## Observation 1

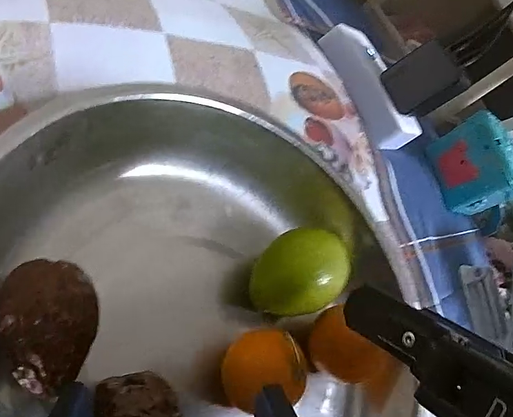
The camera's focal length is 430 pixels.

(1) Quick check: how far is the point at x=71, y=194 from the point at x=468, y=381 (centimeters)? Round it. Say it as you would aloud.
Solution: fifteen centimetres
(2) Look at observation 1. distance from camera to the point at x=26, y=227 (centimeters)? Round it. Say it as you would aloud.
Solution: fourteen centimetres
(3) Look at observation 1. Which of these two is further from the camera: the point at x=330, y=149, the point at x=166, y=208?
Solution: the point at x=330, y=149
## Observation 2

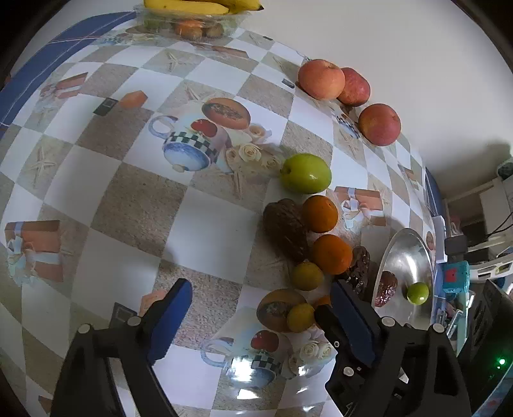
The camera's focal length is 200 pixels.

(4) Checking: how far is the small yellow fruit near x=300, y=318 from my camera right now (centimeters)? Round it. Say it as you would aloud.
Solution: fifteen centimetres
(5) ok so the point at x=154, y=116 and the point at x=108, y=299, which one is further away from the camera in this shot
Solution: the point at x=154, y=116
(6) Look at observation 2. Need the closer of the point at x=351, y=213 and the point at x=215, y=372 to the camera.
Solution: the point at x=215, y=372
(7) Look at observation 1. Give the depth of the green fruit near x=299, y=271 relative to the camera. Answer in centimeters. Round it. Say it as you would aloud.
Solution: eighteen centimetres
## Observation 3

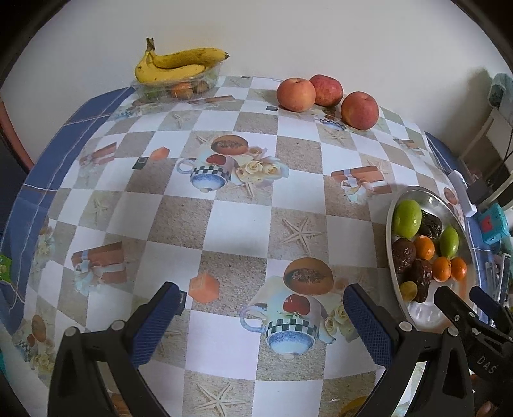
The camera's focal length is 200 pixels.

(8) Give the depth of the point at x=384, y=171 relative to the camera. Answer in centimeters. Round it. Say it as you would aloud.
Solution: twenty-six centimetres
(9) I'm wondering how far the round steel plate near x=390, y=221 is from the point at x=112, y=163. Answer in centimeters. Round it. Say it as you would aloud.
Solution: forty centimetres
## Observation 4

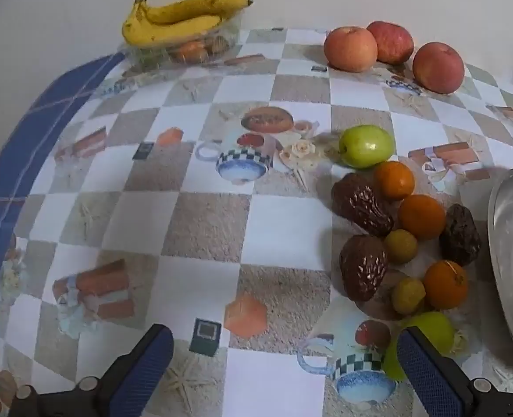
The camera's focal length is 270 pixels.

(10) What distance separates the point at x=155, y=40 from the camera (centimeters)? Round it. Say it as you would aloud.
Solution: thirty-three centimetres
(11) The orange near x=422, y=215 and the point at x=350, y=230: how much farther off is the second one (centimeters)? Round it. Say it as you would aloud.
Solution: three centimetres
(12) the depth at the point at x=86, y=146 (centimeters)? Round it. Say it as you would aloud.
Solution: thirty centimetres
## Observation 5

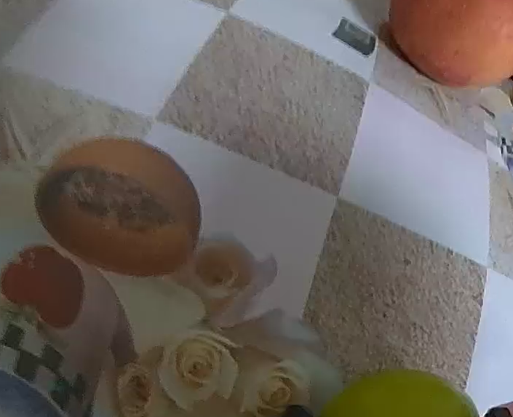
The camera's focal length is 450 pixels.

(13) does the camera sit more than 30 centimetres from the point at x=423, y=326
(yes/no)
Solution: no
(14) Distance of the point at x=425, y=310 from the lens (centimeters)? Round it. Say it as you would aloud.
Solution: fourteen centimetres
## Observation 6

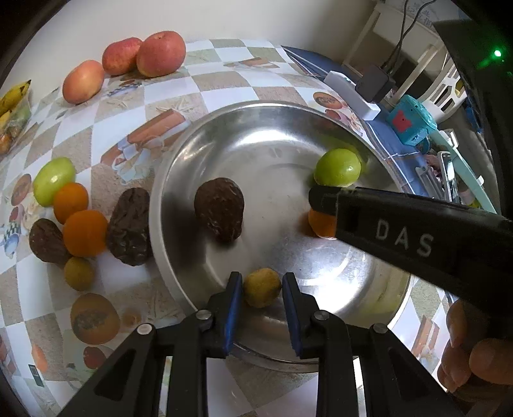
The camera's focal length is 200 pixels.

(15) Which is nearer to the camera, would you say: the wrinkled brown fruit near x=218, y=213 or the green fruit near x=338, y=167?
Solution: the wrinkled brown fruit
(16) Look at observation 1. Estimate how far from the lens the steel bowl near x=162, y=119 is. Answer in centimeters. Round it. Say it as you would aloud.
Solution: eighteen centimetres
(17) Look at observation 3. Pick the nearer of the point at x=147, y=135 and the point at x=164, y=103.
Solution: the point at x=147, y=135
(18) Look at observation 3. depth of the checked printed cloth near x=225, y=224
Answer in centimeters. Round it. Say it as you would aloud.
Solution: twenty-one centimetres
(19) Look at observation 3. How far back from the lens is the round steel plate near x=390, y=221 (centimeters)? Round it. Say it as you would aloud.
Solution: nineteen centimetres
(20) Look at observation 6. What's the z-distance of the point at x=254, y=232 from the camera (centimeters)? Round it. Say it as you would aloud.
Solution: fifteen centimetres
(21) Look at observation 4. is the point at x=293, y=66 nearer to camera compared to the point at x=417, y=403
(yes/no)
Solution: no
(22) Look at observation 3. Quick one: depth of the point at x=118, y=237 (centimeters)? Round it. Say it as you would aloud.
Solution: nineteen centimetres
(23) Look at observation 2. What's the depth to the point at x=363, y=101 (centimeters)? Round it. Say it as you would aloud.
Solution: twenty-seven centimetres
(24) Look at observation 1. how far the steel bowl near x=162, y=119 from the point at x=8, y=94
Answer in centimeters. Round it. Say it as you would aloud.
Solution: seven centimetres
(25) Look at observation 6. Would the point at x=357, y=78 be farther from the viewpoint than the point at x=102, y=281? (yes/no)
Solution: yes
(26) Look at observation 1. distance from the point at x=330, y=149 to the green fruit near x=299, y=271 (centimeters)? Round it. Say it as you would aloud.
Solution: thirteen centimetres
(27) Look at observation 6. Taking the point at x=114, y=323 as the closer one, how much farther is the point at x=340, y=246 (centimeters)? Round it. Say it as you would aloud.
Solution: seven centimetres
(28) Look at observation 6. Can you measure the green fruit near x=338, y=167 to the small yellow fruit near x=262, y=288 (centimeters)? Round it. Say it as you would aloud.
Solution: twelve centimetres
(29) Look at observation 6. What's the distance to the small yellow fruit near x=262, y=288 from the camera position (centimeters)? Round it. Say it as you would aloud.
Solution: eleven centimetres
